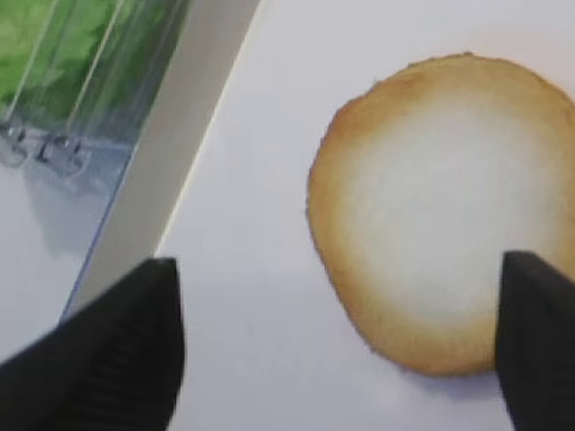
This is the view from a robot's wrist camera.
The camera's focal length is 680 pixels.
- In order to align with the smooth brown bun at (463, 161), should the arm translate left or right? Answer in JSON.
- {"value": "right"}
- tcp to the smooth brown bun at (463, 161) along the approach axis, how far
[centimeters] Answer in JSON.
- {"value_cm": 7.4}
